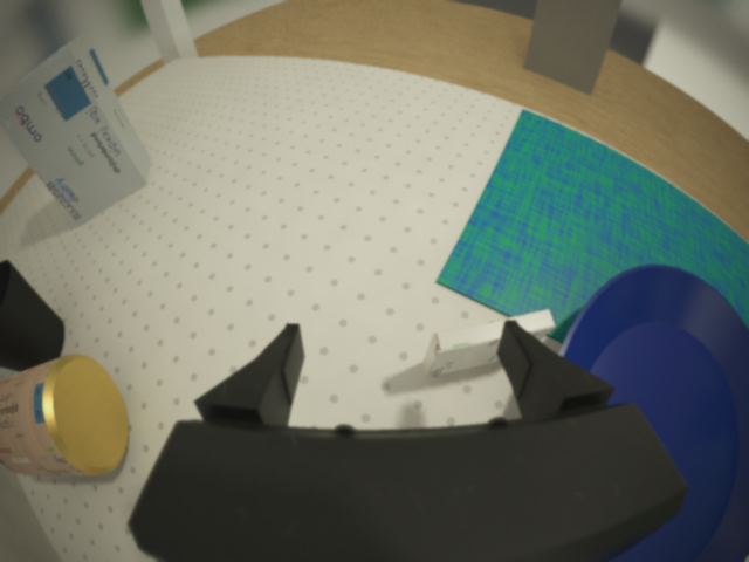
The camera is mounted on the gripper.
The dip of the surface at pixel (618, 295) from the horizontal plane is 43 degrees.
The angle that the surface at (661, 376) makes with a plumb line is 90 degrees.
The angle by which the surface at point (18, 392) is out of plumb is 78 degrees.
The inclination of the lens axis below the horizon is 59 degrees.
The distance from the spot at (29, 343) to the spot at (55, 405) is 11.7 centimeters.
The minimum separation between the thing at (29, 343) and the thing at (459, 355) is 29.2 centimeters.
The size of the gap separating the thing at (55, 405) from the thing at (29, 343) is 1.5 centimeters.
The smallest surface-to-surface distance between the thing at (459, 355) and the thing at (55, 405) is 19.6 centimeters.
